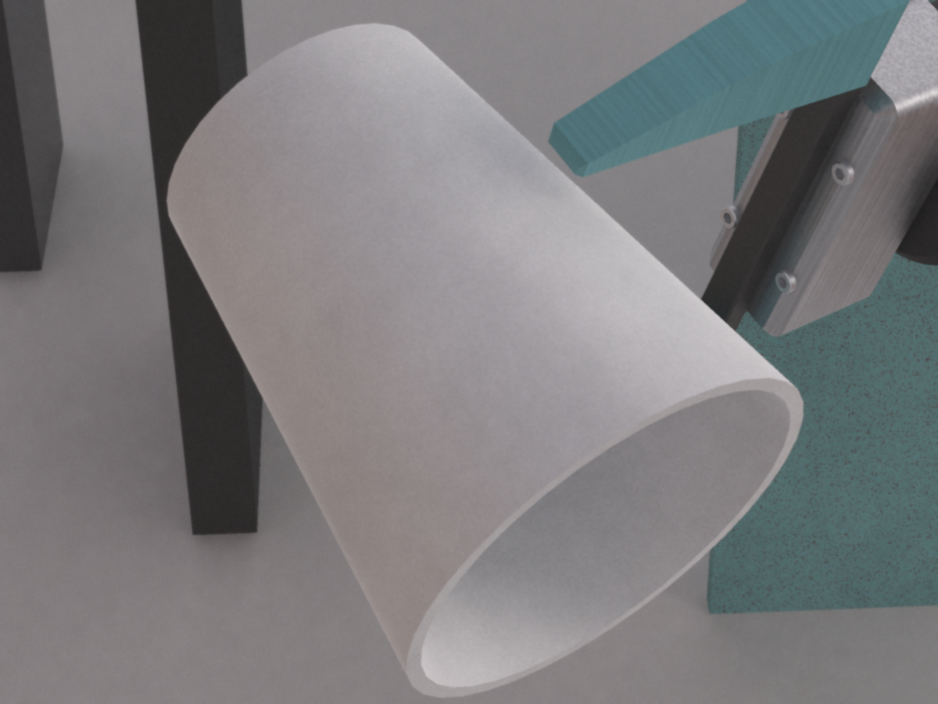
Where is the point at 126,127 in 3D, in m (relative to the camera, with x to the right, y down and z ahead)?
(-0.379, -0.247, 2.612)

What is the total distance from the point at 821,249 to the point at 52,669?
153.6 centimetres

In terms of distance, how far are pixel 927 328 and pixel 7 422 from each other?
87.4cm

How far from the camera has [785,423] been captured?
1.402 feet

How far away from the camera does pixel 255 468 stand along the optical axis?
206.3cm

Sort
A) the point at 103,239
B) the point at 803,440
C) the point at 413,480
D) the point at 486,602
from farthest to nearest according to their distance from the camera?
the point at 103,239, the point at 803,440, the point at 486,602, the point at 413,480

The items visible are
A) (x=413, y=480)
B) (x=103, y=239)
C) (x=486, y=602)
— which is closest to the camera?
(x=413, y=480)

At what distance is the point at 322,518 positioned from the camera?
2.083 m

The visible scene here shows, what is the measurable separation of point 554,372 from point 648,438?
0.072m

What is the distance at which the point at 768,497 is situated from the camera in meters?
1.905

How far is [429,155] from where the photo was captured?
0.418 m

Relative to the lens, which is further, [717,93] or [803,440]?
[803,440]

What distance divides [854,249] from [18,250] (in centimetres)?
195.6

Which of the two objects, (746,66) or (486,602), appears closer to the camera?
(746,66)

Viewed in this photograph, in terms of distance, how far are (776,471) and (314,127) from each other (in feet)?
0.352

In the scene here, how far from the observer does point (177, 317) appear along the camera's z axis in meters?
1.921

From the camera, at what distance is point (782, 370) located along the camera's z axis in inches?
71.96

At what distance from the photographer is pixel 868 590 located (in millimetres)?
1971

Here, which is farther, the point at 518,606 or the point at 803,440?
the point at 803,440

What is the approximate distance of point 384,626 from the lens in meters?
0.410

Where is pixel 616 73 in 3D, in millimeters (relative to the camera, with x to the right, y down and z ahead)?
(168, -318, 2697)

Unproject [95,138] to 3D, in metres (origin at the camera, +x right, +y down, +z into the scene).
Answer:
(-0.410, -0.235, 2.596)

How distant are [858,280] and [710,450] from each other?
0.077 meters
